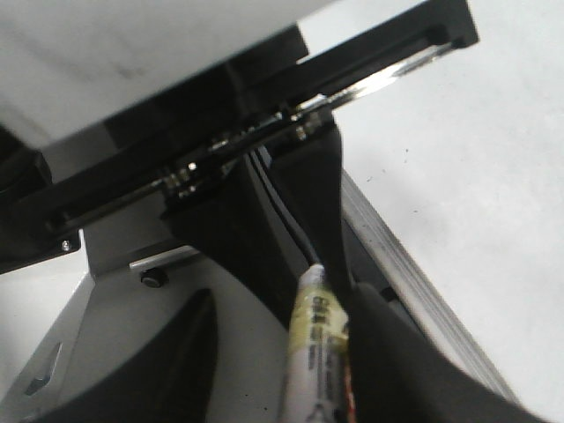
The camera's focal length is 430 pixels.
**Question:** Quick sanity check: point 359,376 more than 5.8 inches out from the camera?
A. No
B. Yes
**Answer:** A

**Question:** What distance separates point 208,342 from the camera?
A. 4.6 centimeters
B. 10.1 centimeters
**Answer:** B

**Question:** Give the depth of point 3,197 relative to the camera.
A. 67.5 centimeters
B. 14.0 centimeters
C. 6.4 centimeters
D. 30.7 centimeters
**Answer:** B

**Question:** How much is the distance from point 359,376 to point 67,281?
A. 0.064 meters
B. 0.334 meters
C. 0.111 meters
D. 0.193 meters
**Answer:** B

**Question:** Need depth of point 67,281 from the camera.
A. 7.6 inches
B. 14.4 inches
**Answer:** B

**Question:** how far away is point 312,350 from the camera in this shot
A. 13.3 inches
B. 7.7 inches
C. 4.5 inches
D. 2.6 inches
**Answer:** C

